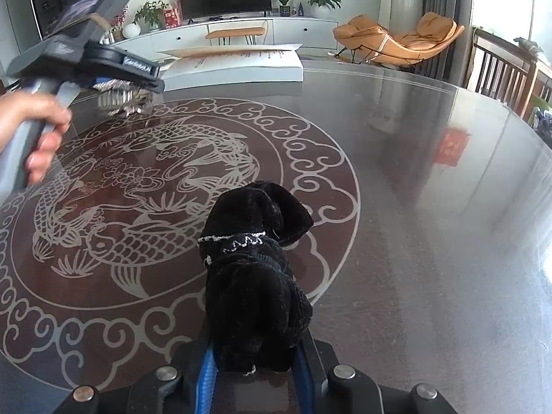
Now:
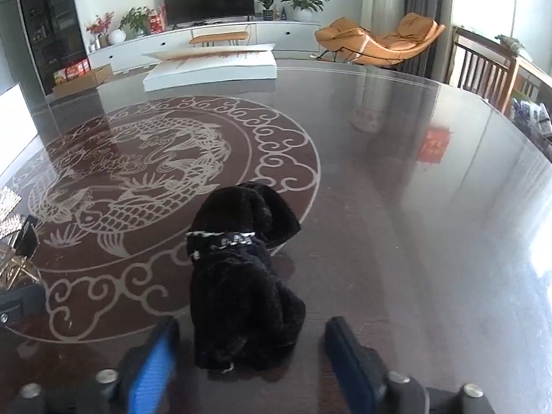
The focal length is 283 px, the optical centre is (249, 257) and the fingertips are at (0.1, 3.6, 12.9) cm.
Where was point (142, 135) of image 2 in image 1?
[158, 144]
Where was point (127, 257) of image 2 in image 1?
[146, 298]
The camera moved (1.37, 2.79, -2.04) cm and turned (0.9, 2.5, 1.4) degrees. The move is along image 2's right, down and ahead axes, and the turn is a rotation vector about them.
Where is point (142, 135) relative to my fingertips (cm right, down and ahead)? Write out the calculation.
Same point in image 1: (158, 144)
Lens distortion: too large to triangulate
Estimated depth ≈ 27.7 cm
Right of the camera ≈ -11.9 cm
Down from the camera ≈ -13.6 cm
From the fingertips = (right, down, depth) - fingertips = (-11.9, -13.6, 27.7) - (0.1, 3.6, 12.9) = (-12.0, -17.2, 14.8) cm
Would closing now pinch that exact spot? no
